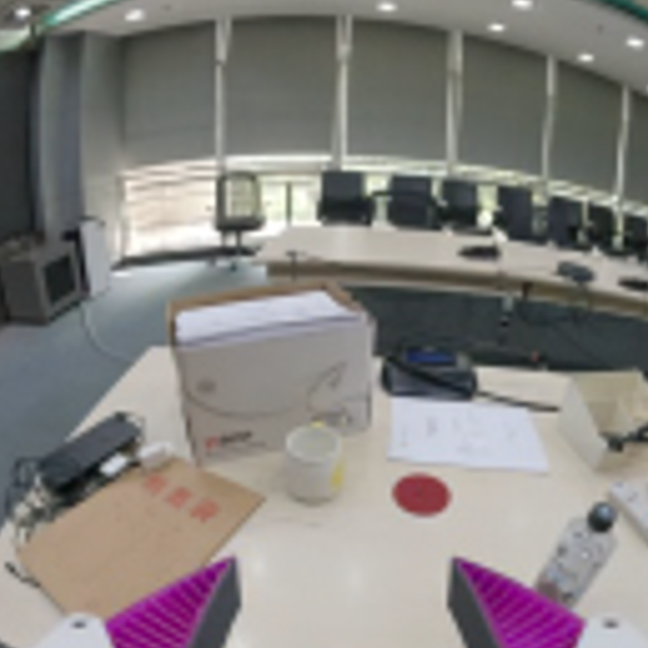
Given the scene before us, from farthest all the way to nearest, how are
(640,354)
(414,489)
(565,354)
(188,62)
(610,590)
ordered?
(188,62)
(565,354)
(640,354)
(414,489)
(610,590)

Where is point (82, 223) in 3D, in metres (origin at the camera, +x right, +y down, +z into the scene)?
(-2.330, -1.068, 3.729)

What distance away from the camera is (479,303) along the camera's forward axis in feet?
9.248

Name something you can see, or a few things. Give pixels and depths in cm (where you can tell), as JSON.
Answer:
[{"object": "white cup", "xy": [324, 459]}, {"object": "red disc", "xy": [419, 484], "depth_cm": 65.2}, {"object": "long pale table", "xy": [339, 595], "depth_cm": 46.3}, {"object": "clear plastic water bottle", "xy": [580, 550]}, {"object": "white box", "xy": [268, 364], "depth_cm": 65.4}]

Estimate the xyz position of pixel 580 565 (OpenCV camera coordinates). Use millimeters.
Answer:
(273, 245, 354)

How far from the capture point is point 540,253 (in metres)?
2.435

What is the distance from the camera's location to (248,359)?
641 millimetres

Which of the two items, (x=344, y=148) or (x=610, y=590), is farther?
(x=344, y=148)

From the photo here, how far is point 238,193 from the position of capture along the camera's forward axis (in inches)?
194.01

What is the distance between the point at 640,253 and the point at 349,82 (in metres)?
4.789

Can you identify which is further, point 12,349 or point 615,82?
point 615,82

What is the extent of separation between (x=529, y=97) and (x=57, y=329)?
19.740 feet

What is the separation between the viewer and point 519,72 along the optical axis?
4633 millimetres

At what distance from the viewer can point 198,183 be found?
197.68 inches

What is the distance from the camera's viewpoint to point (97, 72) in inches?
148.94

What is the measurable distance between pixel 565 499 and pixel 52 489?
2.832ft

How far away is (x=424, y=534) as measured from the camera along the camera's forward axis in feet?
1.817

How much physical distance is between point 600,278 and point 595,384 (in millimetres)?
1634
